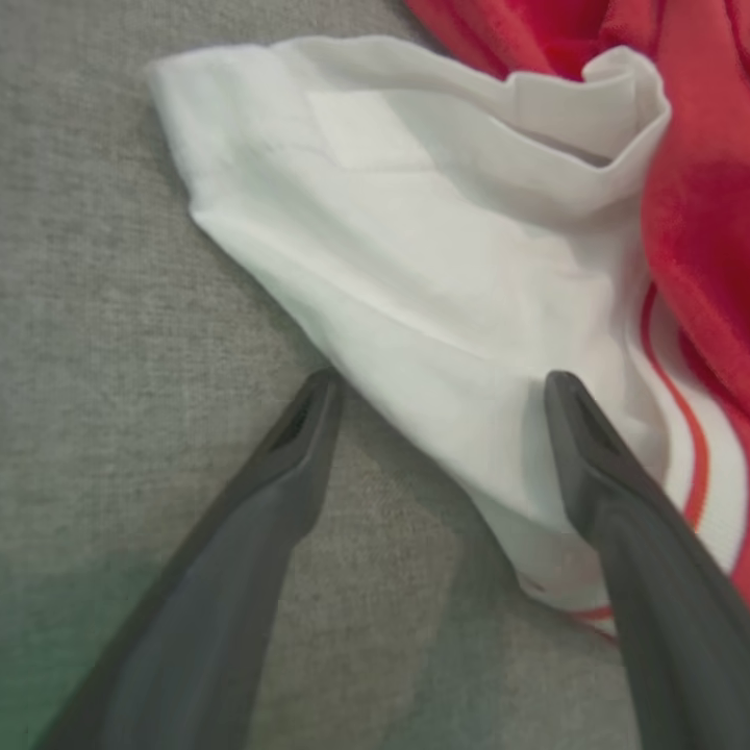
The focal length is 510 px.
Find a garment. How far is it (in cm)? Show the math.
Position in the image: (416, 191)
Edge pixels: (398, 40), (511, 560)
Apparent span = √((511 - 398)² + (560 - 40)²) = 532 px
Physical span ≈ 11.1 cm
Depth = focal length · physical span / apparent span = 510 · 11.1 / 532 = 10.6 cm
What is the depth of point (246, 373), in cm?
8.9
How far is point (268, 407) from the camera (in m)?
0.089
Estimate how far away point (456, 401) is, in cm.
9.8
